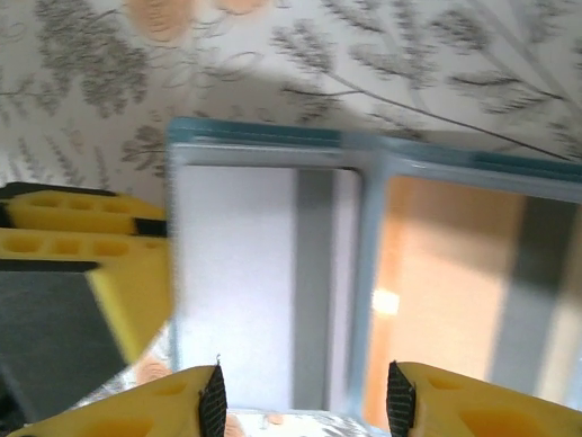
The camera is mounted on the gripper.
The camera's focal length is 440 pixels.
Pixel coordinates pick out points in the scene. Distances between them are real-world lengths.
[request] Please estimate how far pixel (530, 225) lies from pixel (309, 257).
[reply] Straight line: 6.4 cm.
[request] Work out how far pixel (289, 150) is from pixel (289, 29).
[reply] ~4.4 cm
[request] At what distance from the camera does pixel (289, 29) appear?
[reply] The camera is 14.4 cm from pixel (289, 29).
[request] Tell me if pixel (289, 150) is nearer to the camera than 7 cm. Return a boolean.
[reply] false
[request] please estimate depth for pixel (490, 373)
[reply] It's 12.1 cm away.
[request] What's the camera depth reading for pixel (309, 257)?
[reply] 13.9 cm, roughly.
